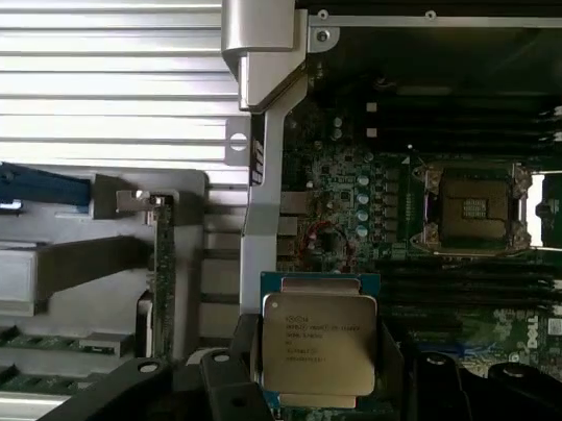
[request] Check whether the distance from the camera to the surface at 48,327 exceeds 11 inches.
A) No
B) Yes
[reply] B
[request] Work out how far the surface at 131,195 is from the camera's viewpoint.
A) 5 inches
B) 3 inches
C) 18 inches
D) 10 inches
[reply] D
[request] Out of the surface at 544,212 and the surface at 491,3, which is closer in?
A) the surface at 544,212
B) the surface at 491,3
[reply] B
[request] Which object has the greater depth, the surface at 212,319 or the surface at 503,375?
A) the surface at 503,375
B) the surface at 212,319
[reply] B
